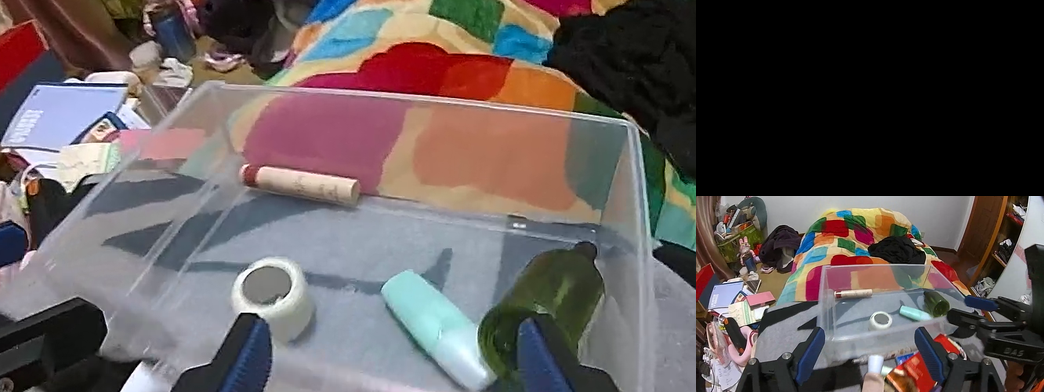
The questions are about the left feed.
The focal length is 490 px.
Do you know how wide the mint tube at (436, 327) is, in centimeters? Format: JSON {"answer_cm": 2.5}
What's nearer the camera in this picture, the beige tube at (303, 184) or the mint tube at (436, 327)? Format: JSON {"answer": "mint tube"}
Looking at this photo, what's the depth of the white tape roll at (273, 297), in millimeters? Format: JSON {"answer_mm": 236}
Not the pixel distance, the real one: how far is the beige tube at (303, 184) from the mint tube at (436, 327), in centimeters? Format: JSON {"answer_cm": 13.4}
